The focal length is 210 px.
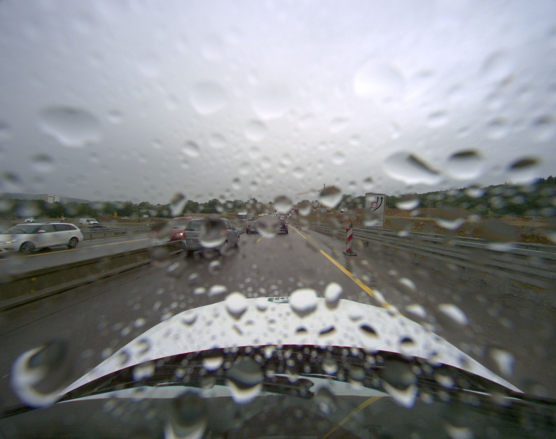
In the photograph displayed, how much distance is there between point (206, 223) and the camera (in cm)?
795

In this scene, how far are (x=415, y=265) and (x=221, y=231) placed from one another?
23.3 ft

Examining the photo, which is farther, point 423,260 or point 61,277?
point 423,260

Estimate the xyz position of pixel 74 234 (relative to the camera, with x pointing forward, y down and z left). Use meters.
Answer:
(12.52, 0.95, 12.45)

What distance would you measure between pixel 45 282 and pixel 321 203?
27.9ft

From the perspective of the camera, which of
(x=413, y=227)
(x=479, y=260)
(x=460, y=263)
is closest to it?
(x=479, y=260)

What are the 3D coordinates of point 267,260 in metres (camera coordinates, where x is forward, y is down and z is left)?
(7.60, 1.54, 0.52)

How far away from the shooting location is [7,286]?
3.64 meters

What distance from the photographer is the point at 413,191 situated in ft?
38.2

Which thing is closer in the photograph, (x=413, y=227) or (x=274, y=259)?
(x=274, y=259)

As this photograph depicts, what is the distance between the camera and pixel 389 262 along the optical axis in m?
7.33

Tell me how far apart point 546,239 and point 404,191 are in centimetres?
644

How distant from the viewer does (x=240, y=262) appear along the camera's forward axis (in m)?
7.70

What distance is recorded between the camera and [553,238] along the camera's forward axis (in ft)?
31.9

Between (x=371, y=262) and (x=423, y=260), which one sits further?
(x=371, y=262)

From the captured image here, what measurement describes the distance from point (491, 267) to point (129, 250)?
9593 millimetres

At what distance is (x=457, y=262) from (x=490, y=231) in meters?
10.9

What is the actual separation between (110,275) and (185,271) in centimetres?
235

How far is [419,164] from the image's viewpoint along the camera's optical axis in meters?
11.3

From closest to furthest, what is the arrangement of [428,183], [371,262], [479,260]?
[479,260] → [371,262] → [428,183]

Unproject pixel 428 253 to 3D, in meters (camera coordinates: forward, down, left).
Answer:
(6.55, 1.11, -4.62)

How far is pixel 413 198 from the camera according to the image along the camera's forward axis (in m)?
11.7

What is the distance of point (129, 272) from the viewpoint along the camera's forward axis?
6533 millimetres
